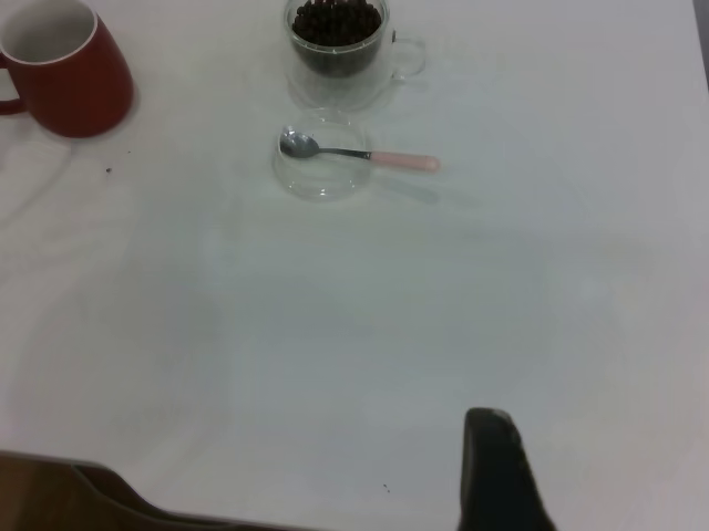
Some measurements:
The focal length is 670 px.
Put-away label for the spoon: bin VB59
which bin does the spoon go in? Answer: bin VB59
The surface at (622, 333) and the spoon seen at (360, 155): how much farther off is the second one? Answer: approximately 3.1 in
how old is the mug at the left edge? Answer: can't tell from the photo
The surface at (368, 410) further away than the surface at (654, 163)? Answer: no
In this photo, does the surface at (398, 346) lie less than 9.2 in from the point the shot was taken from? Answer: no
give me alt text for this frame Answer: A red mug, a clear glass cup of dark pellets and a pink-handled spoon on a clear saucer sit on a white table.
what is distance between the surface at (20, 224) and the surface at (368, 410) Answer: approximately 12.6 in
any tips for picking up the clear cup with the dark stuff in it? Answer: grip gently and keep it upright
